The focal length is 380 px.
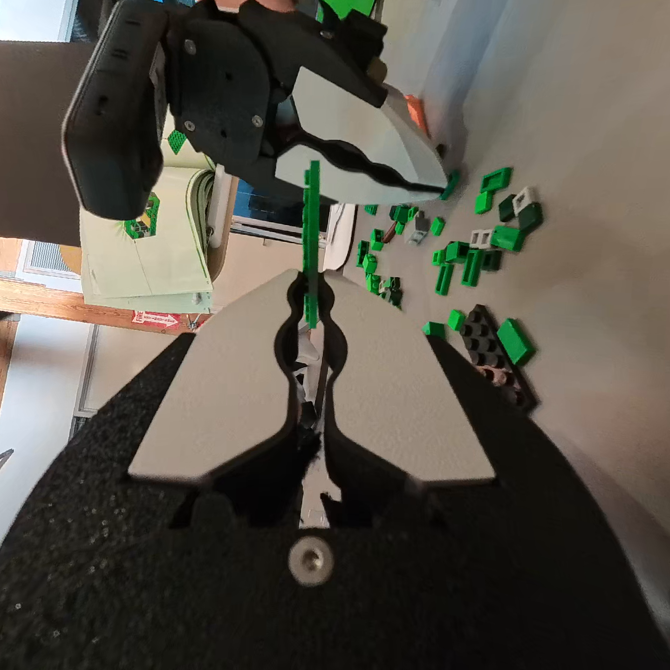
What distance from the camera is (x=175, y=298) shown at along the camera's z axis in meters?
0.464

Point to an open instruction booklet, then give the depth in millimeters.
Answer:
(146, 259), 429 millimeters

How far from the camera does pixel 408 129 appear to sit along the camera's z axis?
0.171m

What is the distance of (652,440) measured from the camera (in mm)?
93

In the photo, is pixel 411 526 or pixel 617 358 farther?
pixel 617 358

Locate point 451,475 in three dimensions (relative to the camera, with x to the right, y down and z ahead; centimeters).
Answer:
(1.9, 2.3, 6.8)

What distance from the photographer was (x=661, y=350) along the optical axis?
0.304 feet

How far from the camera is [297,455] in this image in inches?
19.04

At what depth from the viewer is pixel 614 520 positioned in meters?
0.100

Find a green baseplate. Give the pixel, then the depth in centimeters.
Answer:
(311, 239), 11.2 centimeters

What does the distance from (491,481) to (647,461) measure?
51mm

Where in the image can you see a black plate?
(489, 356)

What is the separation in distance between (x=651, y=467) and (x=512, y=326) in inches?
2.15

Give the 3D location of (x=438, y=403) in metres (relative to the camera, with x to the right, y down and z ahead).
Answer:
(0.021, 0.013, 0.080)

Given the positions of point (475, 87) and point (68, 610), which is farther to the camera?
point (475, 87)

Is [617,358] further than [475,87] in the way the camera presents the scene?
No

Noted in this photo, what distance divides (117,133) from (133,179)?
0.056ft

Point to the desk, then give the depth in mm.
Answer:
(634, 191), 101 mm

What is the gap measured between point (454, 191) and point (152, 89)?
0.152 m

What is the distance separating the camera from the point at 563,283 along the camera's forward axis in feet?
0.400

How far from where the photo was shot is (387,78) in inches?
14.29
